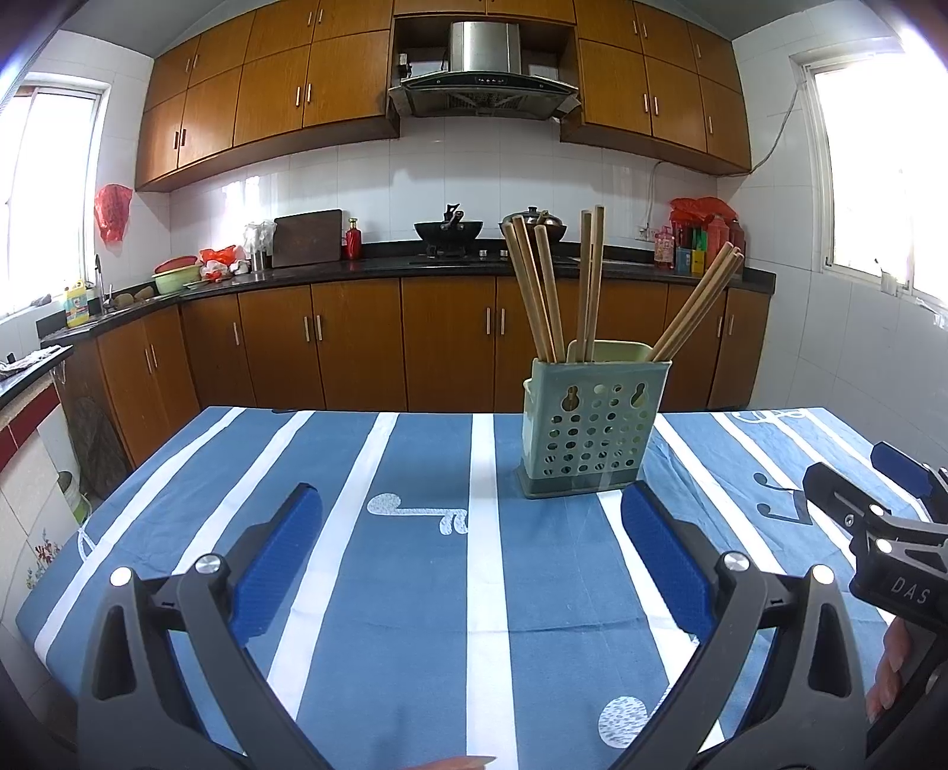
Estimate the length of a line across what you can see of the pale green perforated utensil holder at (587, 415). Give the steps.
True span ≈ 15.3 cm
Edge pixels: (588, 492), (599, 340)
Apparent span = √((599 - 588)² + (492 - 340)²) = 152 px
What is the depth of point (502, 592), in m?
0.239
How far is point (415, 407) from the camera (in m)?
1.569
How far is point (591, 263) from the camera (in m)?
0.226
